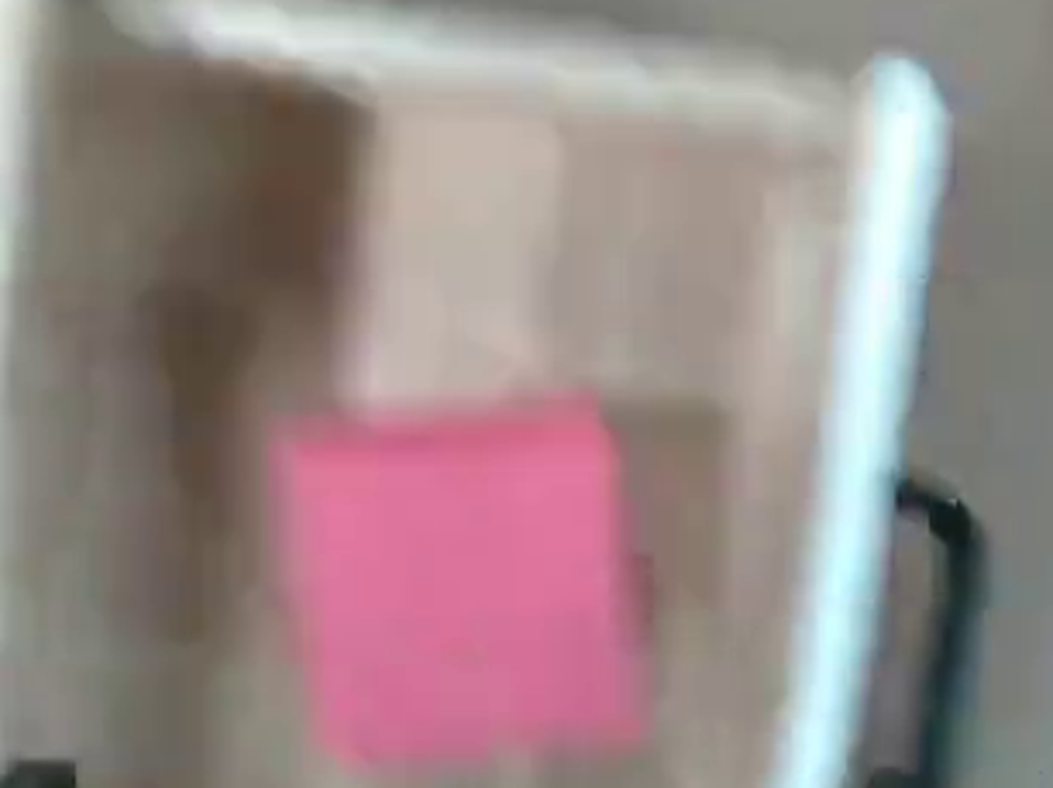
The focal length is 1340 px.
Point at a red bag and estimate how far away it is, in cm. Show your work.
Location: (469, 576)
Edge pixels: (446, 410), (478, 759)
Size in pixels = √((478 - 446)² + (759 - 410)²) = 350 px
True size ≈ 7.0 cm
Depth = focal length · true size / size in pixels = 1340 · 7.0 / 350 = 26.8 cm
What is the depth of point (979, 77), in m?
0.381
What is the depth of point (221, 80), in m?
0.318
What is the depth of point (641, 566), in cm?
36.5
